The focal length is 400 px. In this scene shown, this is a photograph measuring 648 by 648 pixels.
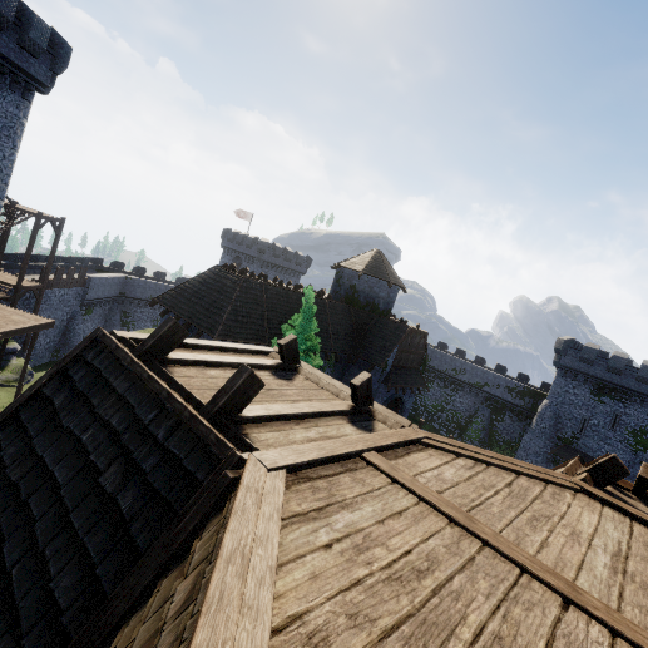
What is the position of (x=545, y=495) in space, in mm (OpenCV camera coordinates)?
(2589, 1989, 4673)

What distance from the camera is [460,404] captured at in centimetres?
5310

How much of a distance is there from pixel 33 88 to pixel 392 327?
26.4 m

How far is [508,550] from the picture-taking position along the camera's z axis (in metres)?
3.12

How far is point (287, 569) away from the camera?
2.27m

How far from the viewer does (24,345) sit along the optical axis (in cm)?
3538

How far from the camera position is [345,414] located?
511 cm

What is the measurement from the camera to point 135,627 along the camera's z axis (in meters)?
2.42

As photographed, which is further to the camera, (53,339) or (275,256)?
(275,256)

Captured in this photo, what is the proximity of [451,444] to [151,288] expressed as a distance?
5547 centimetres

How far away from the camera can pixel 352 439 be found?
4.20m

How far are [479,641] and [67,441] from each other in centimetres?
379

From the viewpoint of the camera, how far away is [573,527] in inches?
160

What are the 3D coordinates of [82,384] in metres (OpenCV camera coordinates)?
(-2.59, 0.64, 4.45)

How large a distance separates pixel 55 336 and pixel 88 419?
45136mm

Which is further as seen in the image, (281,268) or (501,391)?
(281,268)

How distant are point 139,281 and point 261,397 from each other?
177 feet

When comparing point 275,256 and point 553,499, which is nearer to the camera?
point 553,499

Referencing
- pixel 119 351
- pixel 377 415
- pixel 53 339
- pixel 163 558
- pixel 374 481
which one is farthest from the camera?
pixel 53 339

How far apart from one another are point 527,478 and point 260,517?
13.0ft

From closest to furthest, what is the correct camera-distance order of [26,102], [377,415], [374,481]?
1. [374,481]
2. [377,415]
3. [26,102]

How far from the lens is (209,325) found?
69.3ft

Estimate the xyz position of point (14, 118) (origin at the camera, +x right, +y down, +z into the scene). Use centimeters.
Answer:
(-1740, -1163, 2274)
